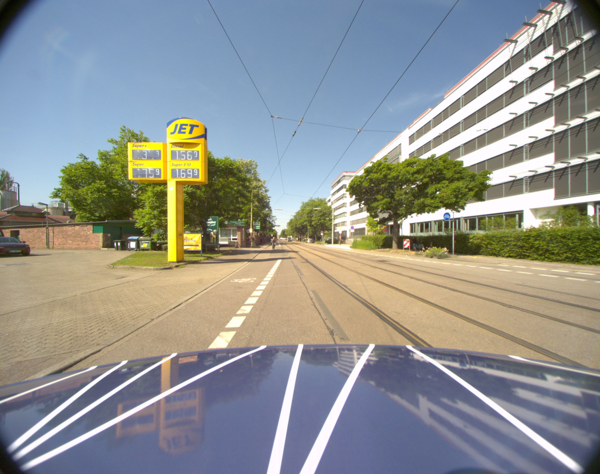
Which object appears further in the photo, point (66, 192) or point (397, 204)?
point (66, 192)

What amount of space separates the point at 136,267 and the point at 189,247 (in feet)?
13.4

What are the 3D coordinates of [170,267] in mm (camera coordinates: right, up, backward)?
(-6811, -1444, -10951)

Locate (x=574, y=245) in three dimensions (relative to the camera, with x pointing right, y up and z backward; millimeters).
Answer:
(14075, -330, -10859)

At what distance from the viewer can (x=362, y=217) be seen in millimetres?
58827

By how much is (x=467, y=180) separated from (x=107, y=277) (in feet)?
73.5

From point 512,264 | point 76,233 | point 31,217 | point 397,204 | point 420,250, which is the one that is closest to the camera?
point 512,264

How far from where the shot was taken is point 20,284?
758cm

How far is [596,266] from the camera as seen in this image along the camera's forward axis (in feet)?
33.5

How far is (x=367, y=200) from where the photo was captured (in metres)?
23.4

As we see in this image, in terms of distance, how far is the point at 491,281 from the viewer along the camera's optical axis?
7687 millimetres

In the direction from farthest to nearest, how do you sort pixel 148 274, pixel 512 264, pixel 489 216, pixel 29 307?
pixel 489 216
pixel 512 264
pixel 148 274
pixel 29 307

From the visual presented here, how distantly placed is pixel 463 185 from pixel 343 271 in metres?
12.2

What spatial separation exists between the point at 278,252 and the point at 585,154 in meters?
26.7

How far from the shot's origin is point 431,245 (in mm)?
21292

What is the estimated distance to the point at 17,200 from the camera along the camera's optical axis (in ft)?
181

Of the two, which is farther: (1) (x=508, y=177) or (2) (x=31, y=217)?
(2) (x=31, y=217)

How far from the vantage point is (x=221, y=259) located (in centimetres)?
1613

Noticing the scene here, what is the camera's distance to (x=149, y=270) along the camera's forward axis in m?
9.70

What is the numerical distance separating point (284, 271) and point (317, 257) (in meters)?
7.28

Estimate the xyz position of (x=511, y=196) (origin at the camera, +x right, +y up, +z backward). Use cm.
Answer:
(2121, 432, -2125)

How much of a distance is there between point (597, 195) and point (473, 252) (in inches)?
365

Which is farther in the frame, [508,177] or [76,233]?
[76,233]
